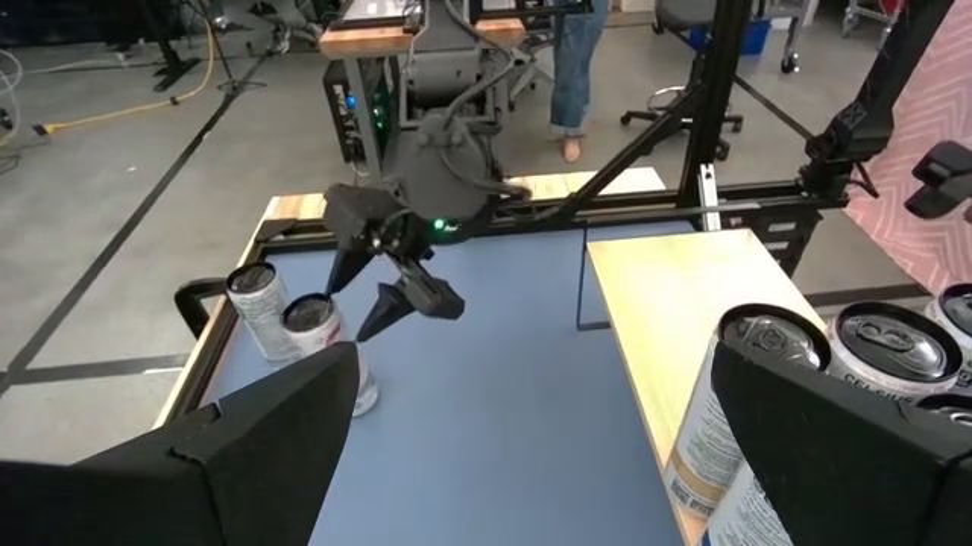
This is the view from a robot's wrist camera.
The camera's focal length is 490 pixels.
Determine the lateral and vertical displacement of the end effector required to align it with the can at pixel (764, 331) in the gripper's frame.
141mm to the right, 65mm down
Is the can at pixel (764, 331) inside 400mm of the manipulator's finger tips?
yes
